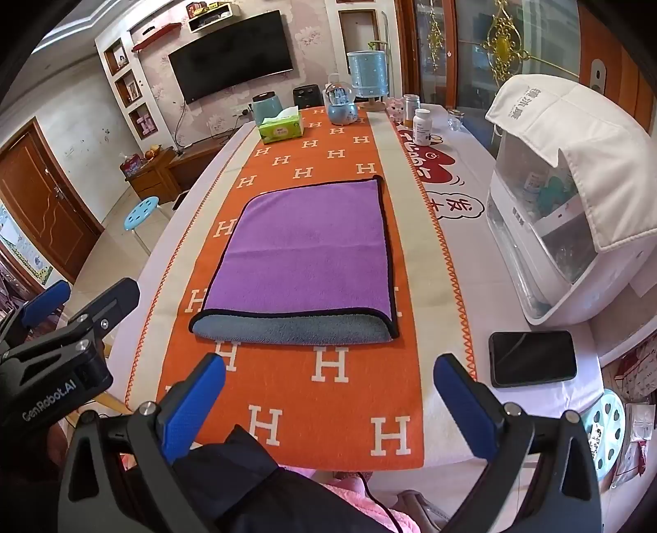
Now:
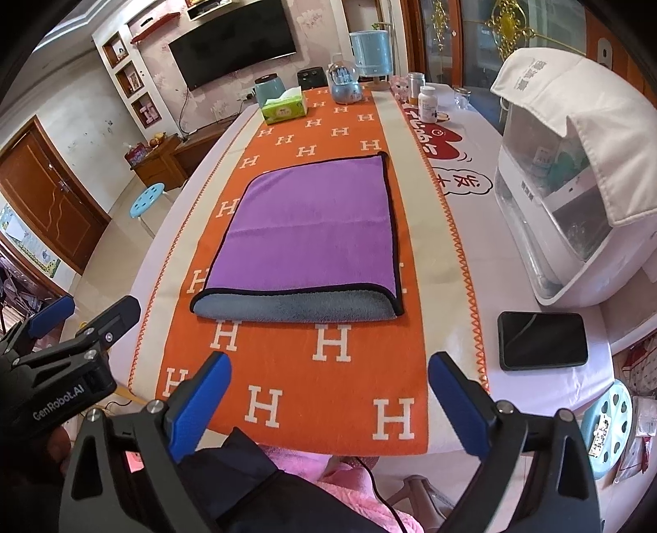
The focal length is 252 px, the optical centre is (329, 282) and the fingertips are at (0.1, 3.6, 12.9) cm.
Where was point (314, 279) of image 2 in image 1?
[313, 303]
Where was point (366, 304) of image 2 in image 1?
[363, 327]
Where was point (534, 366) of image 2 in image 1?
[524, 383]
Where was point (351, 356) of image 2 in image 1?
[349, 377]
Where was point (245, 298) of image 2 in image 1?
[244, 320]
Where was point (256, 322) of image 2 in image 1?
[256, 343]
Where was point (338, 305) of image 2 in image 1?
[336, 328]
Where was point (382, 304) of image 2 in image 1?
[378, 327]
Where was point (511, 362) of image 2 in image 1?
[502, 380]
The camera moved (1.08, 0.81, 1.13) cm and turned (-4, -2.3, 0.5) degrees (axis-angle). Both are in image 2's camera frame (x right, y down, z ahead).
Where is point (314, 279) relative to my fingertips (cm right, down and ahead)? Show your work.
Same point in image 1: (313, 303)
Lens distortion: small
With the camera's turn undone = (313, 303) rotated by (4, 2.3, -0.5) degrees = (323, 285)
Disparity in x = 323 - 314 = 9 px, too small to triangulate
Depth by eye: about 33.5 cm
Right of the camera = (x - centre x) * depth / focal length = (314 - 329) * 33.5 / 252 = -2.0 cm
Down from the camera = (y - centre y) * depth / focal length = (279 - 282) * 33.5 / 252 = -0.4 cm
Offset = (right, down, depth) - fingertips = (-2.0, -0.4, 33.5) - (0.1, 3.6, 12.9) = (-2.1, -4.0, 20.6) cm
If I closed now, would that point be between the fingertips? no
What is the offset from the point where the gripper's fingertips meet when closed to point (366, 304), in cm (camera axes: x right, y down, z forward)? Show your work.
Same point in image 1: (363, 327)
Lens distortion: small
With the camera's turn undone = (363, 327) rotated by (4, 2.3, -0.5) degrees = (373, 309)
Disparity in x = 373 - 366 = 7 px, too small to triangulate
Depth by eye: about 29.0 cm
Right of the camera = (x - centre x) * depth / focal length = (366 - 329) * 29.0 / 252 = 4.3 cm
Down from the camera = (y - centre y) * depth / focal length = (304 - 282) * 29.0 / 252 = 2.5 cm
Offset = (right, down, depth) - fingertips = (4.3, 2.5, 29.0) - (0.1, 3.6, 12.9) = (4.2, -1.1, 16.1) cm
If I closed now, would that point be between the fingertips? no
